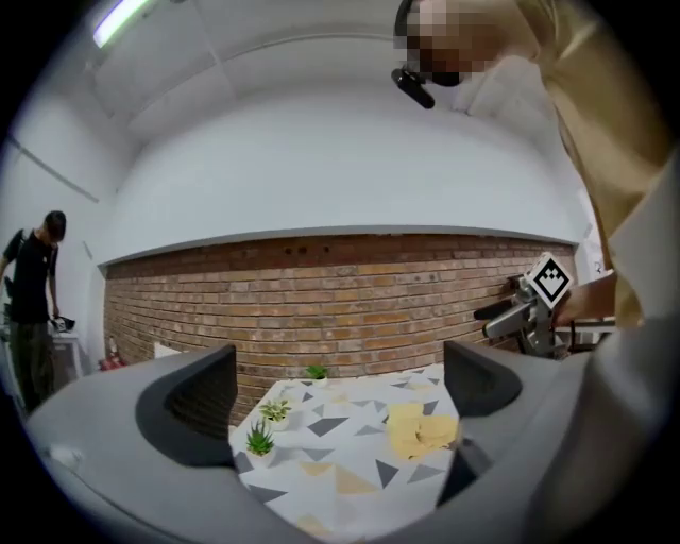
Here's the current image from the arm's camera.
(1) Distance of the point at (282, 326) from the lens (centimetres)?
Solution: 69.7 centimetres
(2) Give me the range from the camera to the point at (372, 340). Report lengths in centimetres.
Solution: 69.1 centimetres
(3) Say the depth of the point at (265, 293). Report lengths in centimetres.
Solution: 73.1 centimetres
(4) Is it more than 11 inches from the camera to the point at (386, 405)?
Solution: yes
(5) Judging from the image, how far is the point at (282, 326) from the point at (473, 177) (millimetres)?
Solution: 1382 millimetres
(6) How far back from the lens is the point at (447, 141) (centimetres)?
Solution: 80.1 centimetres
